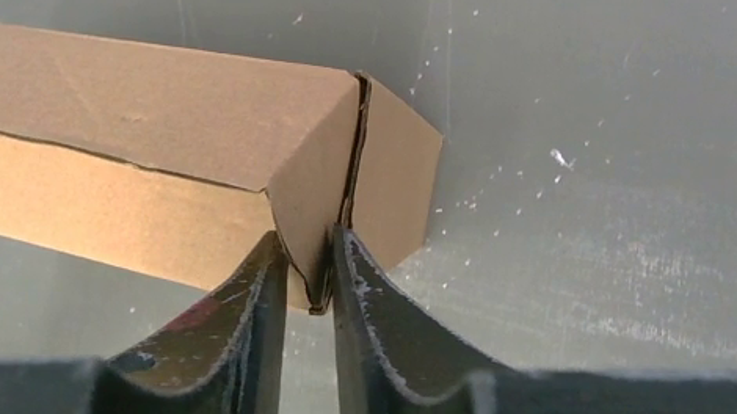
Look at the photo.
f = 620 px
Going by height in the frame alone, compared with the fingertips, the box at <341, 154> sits higher.
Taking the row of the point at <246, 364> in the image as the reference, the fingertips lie above it.
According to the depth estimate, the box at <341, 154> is 17 centimeters from the camera.
